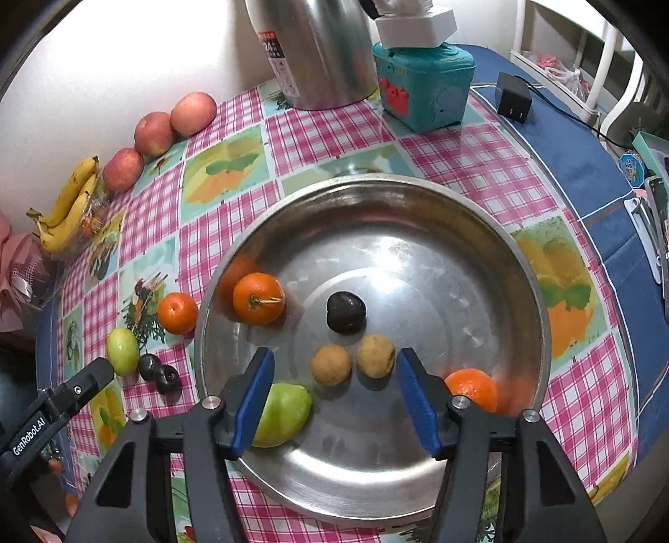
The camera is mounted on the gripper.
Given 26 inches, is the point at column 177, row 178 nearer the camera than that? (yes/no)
Yes.

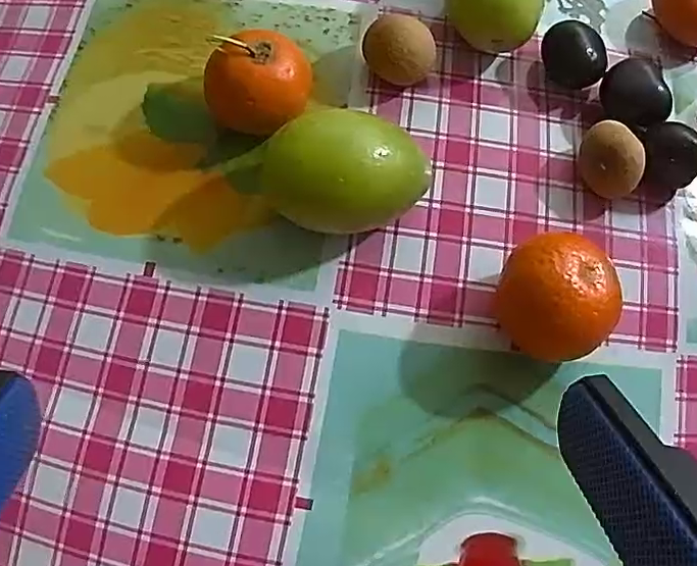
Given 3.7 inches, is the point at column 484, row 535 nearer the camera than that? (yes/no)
No.

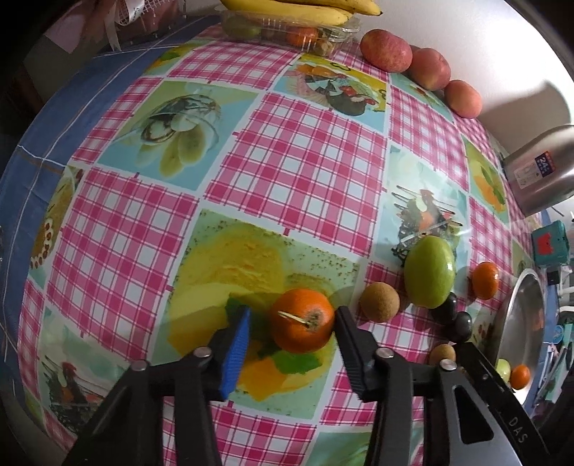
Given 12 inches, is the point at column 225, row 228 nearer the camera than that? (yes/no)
Yes.

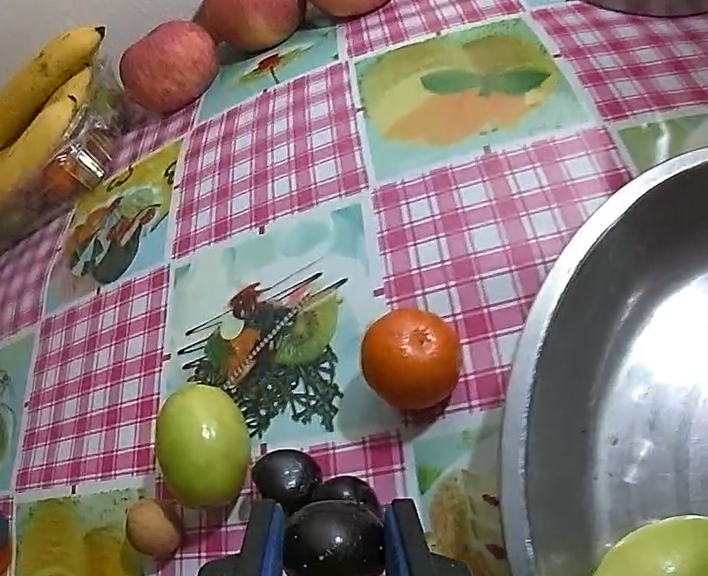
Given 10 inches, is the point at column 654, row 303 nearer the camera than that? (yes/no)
Yes.

